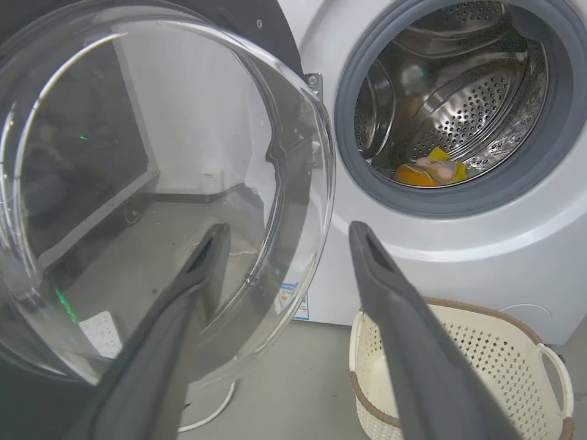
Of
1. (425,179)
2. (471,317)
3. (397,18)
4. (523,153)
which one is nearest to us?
(397,18)

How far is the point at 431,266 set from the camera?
0.545 metres

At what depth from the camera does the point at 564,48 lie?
347 mm

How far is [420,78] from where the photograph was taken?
0.733m

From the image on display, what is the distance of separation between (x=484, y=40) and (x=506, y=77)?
9.8 centimetres

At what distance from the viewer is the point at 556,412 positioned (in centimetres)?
40.1

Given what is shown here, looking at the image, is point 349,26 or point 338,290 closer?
point 349,26

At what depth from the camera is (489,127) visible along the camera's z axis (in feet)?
2.279

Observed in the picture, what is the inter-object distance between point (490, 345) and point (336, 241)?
354 mm

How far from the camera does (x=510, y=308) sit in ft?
1.852

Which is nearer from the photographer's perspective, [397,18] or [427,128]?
[397,18]

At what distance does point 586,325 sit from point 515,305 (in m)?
0.283

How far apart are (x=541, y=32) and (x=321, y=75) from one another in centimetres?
28.9

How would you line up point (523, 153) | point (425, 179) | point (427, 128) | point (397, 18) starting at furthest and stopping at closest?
point (427, 128)
point (425, 179)
point (523, 153)
point (397, 18)

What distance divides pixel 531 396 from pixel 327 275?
38.6 cm

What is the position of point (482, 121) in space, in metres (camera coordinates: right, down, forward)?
(0.470, -0.244, 0.725)

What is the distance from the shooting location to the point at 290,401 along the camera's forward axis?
58.6 centimetres

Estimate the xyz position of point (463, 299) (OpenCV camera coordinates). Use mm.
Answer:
(327, 154, 573)

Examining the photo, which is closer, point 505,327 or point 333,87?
point 333,87

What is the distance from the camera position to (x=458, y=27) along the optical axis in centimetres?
64.7

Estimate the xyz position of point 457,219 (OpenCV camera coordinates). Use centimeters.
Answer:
(27.9, -0.1, 50.5)

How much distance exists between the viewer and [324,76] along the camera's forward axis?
424 mm

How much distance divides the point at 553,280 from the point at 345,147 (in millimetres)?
439
